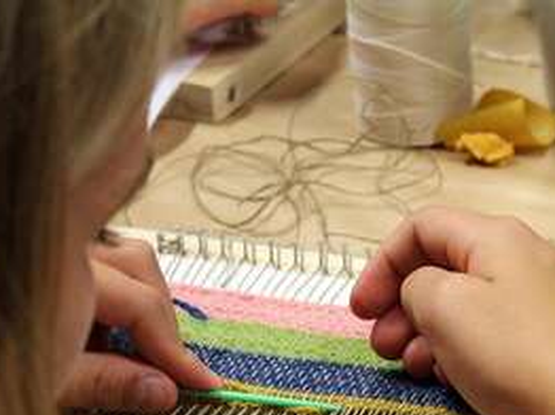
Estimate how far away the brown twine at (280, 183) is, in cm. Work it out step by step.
Edges: (156, 159), (408, 201)
Real span: about 22.4 cm
Span in the image = sqrt((408 - 156)^2 + (201 - 159)^2) = 255 px
Focal length: about 1500 px
Depth = focal length * real span / span in the image = 1500 * 22.4 / 255 = 131.8 cm
